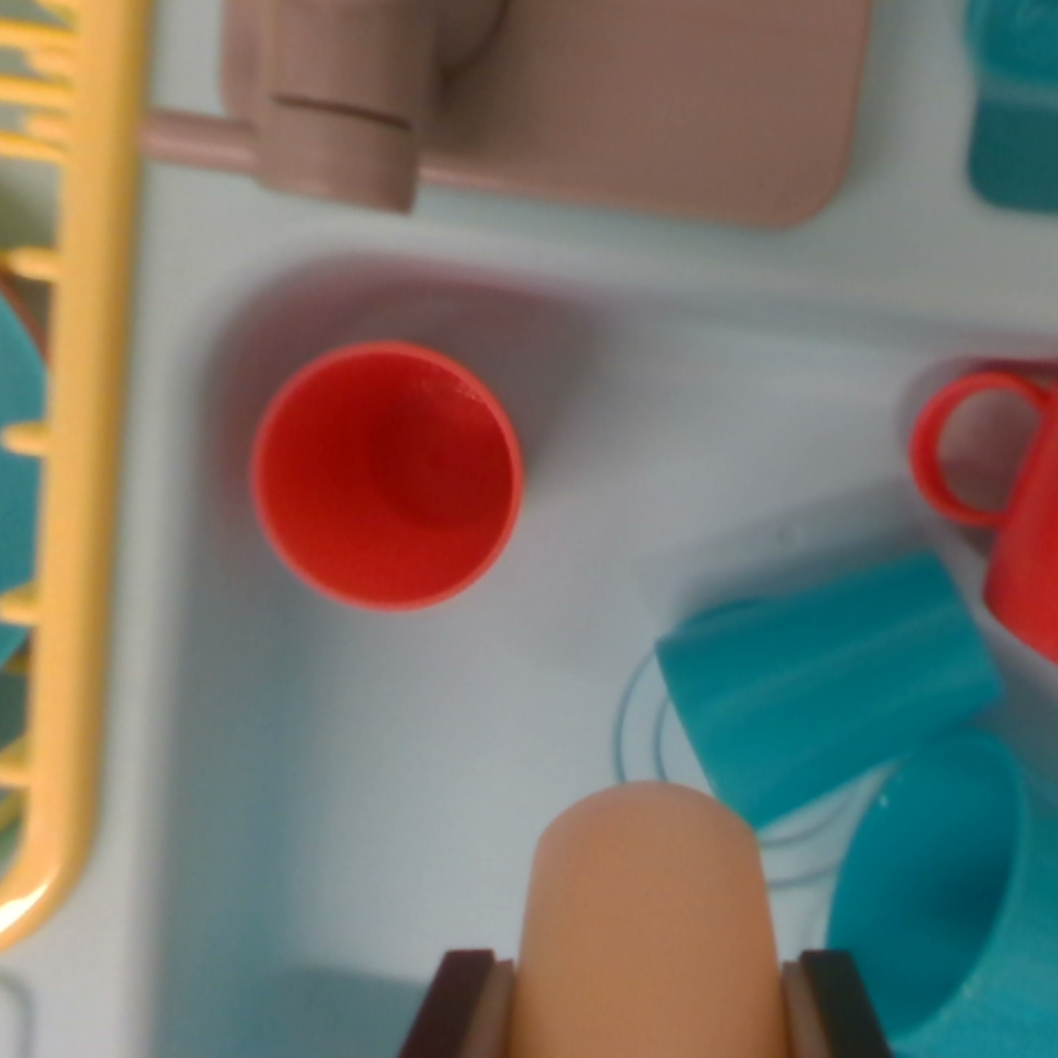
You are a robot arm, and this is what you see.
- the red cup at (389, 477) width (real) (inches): 1.6
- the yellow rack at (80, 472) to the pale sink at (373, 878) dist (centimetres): 11.2
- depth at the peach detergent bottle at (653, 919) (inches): 5.9
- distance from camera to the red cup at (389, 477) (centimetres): 26.0
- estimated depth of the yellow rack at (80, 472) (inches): 7.7
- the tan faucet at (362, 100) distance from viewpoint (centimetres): 14.6
